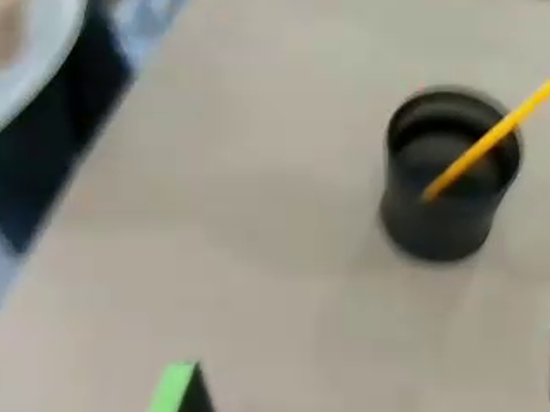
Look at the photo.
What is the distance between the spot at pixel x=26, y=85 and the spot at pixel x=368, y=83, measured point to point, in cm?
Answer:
35.4
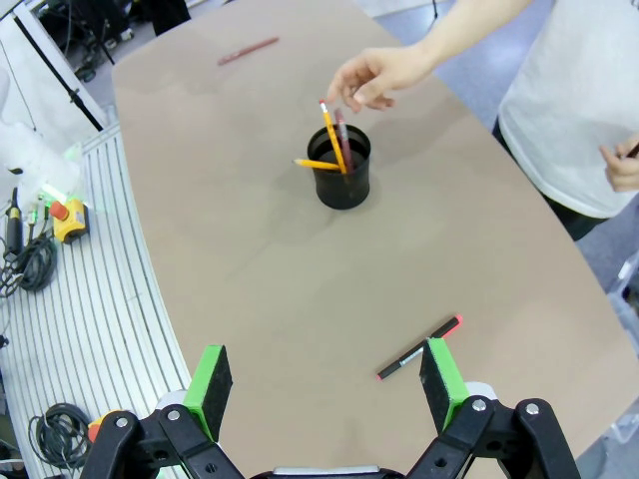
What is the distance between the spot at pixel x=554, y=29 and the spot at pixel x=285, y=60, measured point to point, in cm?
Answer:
52.2
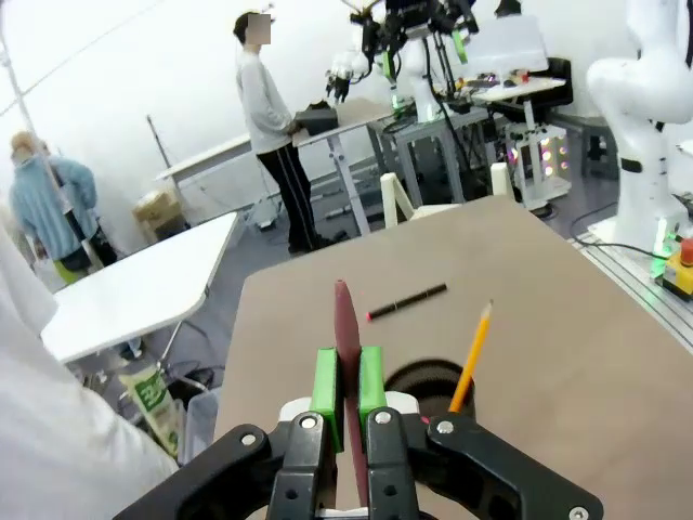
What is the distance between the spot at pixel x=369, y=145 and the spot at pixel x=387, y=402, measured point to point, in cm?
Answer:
423.5
